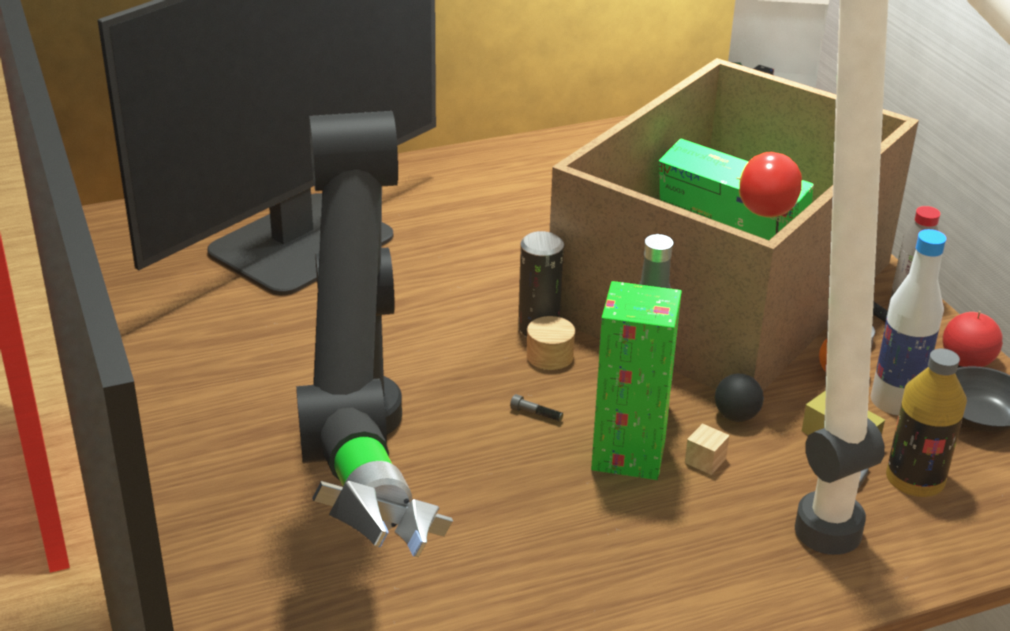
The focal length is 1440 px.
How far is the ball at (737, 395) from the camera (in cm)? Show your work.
Actual span ≈ 5.5 cm
Edges: (722, 380), (756, 414)
Span in the image = sqrt((756 - 722)^2 + (414 - 380)^2) = 48 px
Distance = focal length * actual span / span in the image = 1440 * 5.5 / 48 = 165.0 cm
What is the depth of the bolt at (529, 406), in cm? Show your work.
Actual span ≈ 6.5 cm
Edges: (510, 400), (562, 417)
Span in the image = sqrt((562 - 510)^2 + (417 - 400)^2) = 55 px
Distance = focal length * actual span / span in the image = 1440 * 6.5 / 55 = 170.2 cm
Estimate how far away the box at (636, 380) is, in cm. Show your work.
Actual span ≈ 7.8 cm
Edges: (597, 376), (670, 384)
Span in the image = sqrt((670 - 597)^2 + (384 - 376)^2) = 73 px
Distance = focal length * actual span / span in the image = 1440 * 7.8 / 73 = 153.9 cm
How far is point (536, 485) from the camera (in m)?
1.59
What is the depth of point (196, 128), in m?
1.76
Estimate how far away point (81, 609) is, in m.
2.54
